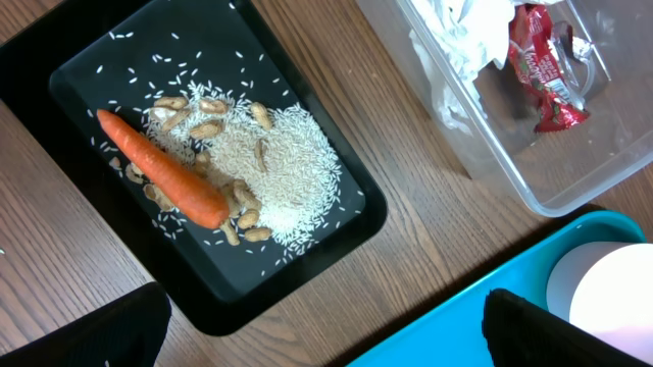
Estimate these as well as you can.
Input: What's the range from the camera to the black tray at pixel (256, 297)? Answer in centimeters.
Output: Roughly 30.3 cm.
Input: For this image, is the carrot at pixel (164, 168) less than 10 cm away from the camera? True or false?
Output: False.
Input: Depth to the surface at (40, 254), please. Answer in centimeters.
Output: Roughly 29.3 cm.
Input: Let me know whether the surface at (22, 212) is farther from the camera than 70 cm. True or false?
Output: False.
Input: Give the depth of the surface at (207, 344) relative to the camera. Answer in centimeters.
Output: Roughly 31.5 cm.
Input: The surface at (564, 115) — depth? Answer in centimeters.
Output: Roughly 24.2 cm.
